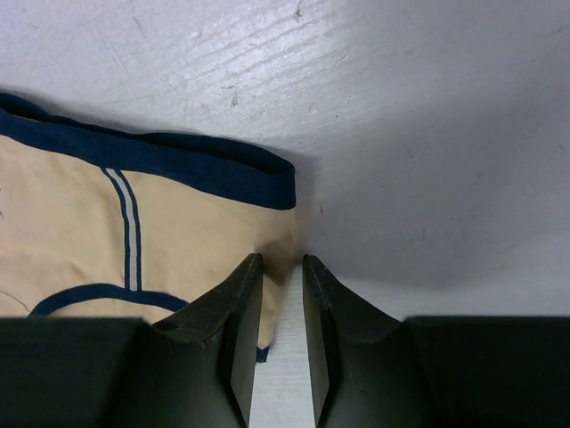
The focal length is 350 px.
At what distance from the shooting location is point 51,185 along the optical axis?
165 millimetres

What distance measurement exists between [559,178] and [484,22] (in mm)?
56

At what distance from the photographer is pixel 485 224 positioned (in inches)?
4.91

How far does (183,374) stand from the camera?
1.94 inches

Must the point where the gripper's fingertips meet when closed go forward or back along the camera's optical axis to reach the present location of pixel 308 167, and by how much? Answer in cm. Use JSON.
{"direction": "back", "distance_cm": 1.8}

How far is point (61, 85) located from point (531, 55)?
16.7 cm

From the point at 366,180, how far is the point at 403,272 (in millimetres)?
42

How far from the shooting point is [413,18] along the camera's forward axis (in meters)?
0.104

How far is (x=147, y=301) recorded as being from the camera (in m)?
0.181

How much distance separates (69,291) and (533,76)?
0.229 metres

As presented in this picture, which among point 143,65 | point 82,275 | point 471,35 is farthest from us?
point 82,275

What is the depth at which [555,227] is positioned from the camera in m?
0.120

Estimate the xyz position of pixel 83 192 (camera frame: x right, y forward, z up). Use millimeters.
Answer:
(-93, 161, 10)

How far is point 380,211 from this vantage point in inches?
5.20

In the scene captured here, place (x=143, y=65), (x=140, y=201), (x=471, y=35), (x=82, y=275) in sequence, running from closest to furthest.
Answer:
(x=471, y=35), (x=143, y=65), (x=140, y=201), (x=82, y=275)

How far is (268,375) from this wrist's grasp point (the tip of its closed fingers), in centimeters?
7.7

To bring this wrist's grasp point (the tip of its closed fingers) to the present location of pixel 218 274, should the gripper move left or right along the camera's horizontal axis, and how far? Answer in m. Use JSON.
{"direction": "left", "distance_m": 0.027}

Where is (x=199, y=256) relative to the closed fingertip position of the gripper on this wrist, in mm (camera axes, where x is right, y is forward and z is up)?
(-36, 14, -1)

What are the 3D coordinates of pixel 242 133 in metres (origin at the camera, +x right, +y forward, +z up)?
(-0.015, 0.132, 0.030)

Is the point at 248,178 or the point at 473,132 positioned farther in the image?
the point at 248,178

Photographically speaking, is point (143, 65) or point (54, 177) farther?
point (54, 177)

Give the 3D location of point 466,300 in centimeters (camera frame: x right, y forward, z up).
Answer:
(7.3, 14.0, -3.5)

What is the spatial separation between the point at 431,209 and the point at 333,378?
0.257ft

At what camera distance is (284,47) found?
0.115 meters

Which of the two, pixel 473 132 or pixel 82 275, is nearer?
pixel 473 132

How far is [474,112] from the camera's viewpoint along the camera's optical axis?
110mm
